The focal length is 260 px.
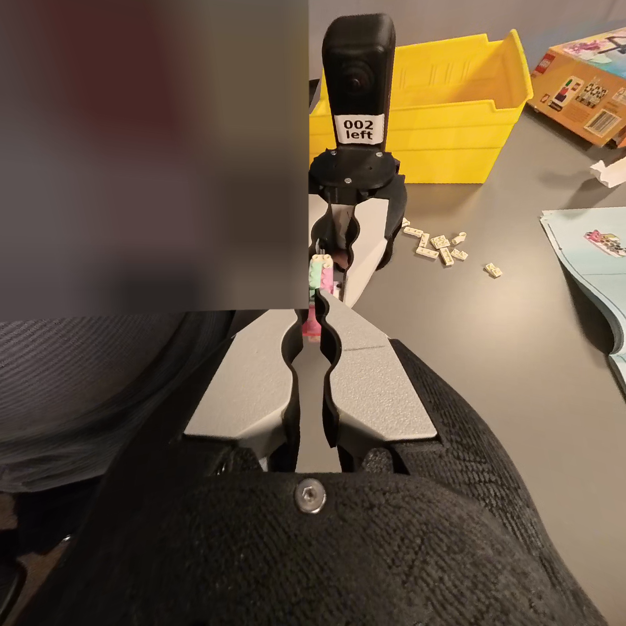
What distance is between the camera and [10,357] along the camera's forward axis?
0.519ft

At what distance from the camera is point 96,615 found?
3.8 cm

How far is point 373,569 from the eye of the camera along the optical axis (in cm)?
4.1

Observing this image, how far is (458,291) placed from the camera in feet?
0.917

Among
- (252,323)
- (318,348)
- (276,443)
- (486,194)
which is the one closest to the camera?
(276,443)

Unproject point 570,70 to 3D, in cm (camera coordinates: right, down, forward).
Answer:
(36.5, -34.4, 37.3)

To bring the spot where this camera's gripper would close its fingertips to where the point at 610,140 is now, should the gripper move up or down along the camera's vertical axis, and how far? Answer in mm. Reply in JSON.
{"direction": "up", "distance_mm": 224}

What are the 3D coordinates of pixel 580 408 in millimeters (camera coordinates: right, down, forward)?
(208, 74, 205)

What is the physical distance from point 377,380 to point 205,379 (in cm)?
5.2

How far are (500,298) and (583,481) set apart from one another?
15.6 cm

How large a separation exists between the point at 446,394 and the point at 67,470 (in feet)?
1.216

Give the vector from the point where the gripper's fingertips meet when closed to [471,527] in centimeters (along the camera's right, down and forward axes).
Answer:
(2.8, 5.1, -10.7)

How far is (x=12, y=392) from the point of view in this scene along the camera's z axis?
0.546 ft

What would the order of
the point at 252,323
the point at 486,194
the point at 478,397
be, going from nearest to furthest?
the point at 252,323
the point at 478,397
the point at 486,194

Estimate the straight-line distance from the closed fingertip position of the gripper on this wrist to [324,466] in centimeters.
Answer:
15.2

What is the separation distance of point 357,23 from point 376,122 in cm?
5.9

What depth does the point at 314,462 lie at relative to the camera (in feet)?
0.714

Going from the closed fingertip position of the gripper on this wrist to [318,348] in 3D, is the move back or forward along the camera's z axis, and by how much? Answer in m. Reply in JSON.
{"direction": "forward", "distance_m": 0.119}

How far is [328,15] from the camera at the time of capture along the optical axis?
1205mm

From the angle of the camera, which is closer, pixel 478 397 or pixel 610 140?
pixel 478 397

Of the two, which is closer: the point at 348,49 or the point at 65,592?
the point at 65,592

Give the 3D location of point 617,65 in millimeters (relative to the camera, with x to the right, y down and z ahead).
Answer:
(393, -319, 339)

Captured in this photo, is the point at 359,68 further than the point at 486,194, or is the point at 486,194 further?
the point at 486,194

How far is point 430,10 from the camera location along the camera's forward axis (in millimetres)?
1835

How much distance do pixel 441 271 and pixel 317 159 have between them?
0.590ft

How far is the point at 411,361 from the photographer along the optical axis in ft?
0.283
